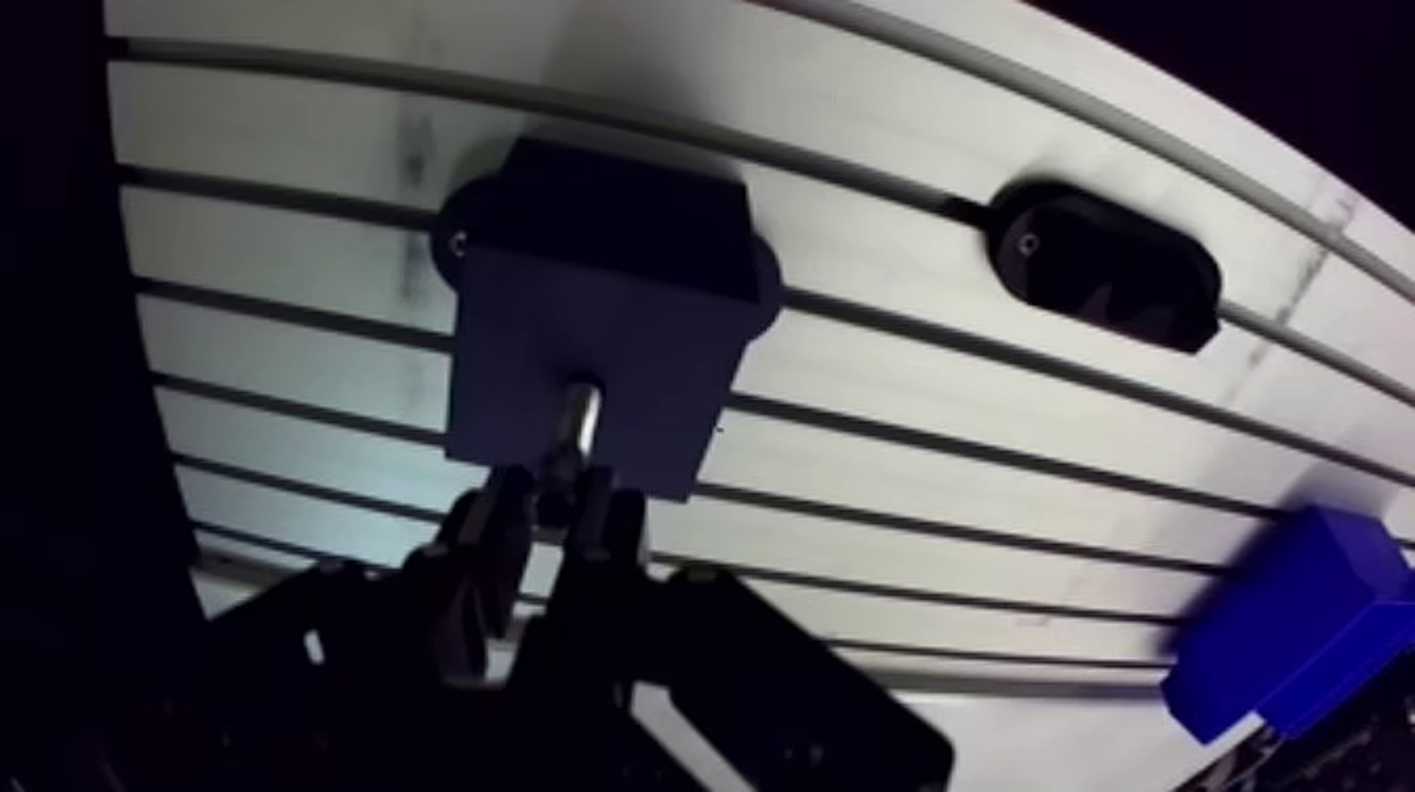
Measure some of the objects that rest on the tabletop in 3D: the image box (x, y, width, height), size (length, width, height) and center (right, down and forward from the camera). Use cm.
- black oval plastic part: [985, 181, 236, 173]; [10.0, 3.8, 3.8]; [14.5, -4.5, 24.8] cm

